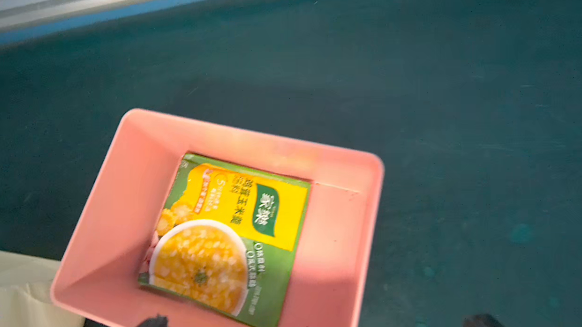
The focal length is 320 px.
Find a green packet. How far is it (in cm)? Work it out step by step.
Position in the image: (230, 221)
Endpoints: (159, 219), (294, 258)
Size in the image = √((294 − 159)² + (258 − 219)²) = 141 px
Actual size ≈ 14.3 cm
Depth = focal length × actual size / size in the image = 320 × 14.3 / 141 = 32.5 cm
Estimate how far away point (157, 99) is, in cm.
38.9
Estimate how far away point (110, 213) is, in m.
0.280
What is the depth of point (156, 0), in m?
0.397
